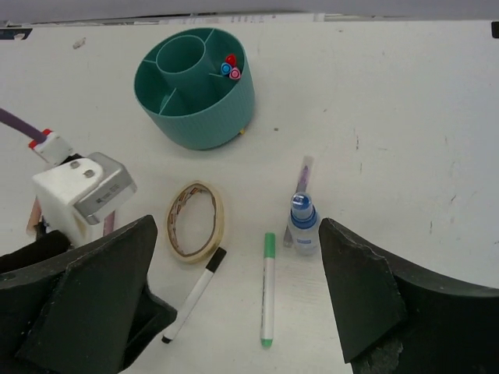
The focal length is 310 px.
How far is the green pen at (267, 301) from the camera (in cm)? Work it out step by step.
Physical size ≈ 12.5 cm
Endpoints: (266, 347), (270, 232)
Size in pixels = √((270 - 266)² + (347 - 232)²) = 115 px
Depth = focal length × physical size / size in pixels = 310 × 12.5 / 115 = 33.7 cm
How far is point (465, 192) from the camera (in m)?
0.347
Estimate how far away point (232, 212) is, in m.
0.396
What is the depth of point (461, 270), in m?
0.316
